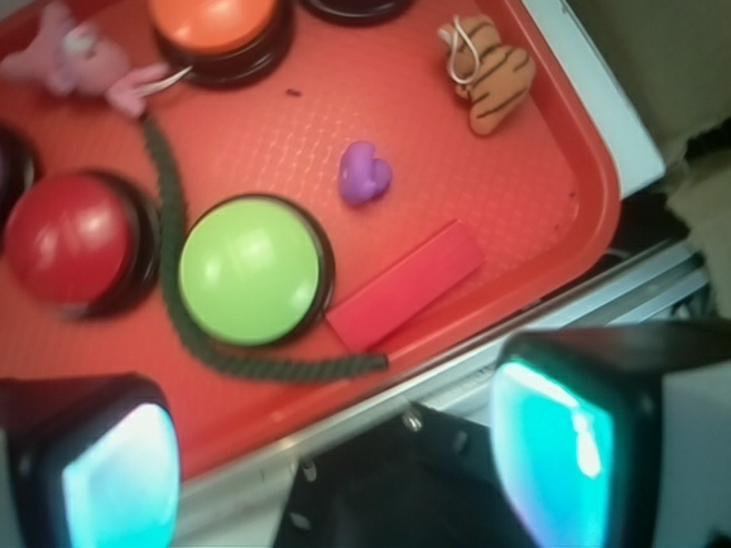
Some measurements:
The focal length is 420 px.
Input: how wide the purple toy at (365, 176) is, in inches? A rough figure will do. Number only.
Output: 1
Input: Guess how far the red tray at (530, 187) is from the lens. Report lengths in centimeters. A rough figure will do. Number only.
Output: 25
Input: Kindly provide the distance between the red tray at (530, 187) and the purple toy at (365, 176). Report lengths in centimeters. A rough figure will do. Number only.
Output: 11
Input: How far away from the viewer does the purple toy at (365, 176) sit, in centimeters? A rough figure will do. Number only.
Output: 22
